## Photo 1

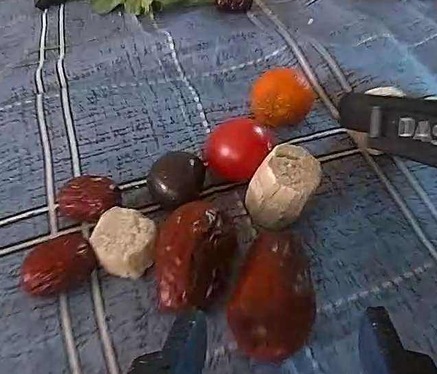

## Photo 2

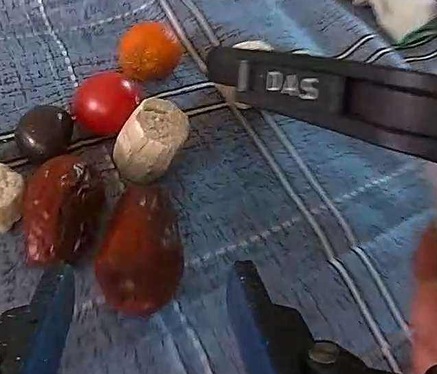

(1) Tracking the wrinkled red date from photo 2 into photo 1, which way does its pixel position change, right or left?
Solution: right
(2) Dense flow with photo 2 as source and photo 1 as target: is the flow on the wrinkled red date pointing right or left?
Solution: right
